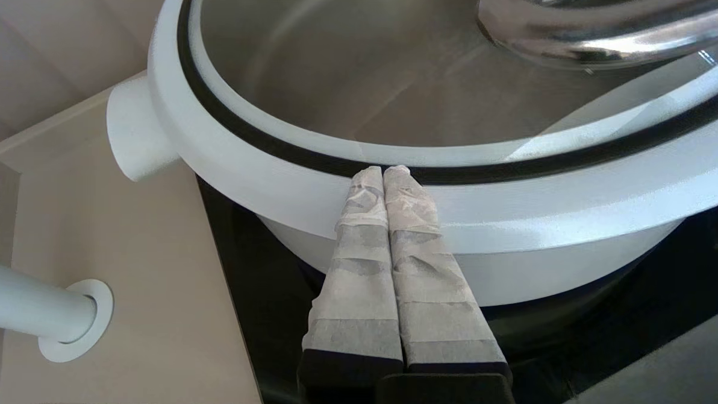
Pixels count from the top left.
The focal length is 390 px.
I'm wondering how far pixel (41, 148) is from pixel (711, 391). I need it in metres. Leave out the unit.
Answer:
0.516
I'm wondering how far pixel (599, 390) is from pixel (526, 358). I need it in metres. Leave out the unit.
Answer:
0.036
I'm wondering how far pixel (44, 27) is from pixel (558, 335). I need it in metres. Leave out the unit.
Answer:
0.443
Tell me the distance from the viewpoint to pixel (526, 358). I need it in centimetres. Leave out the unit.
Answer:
20.9
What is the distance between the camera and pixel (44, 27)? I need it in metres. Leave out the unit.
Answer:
0.319
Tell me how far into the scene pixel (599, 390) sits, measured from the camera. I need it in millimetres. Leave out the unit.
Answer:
196
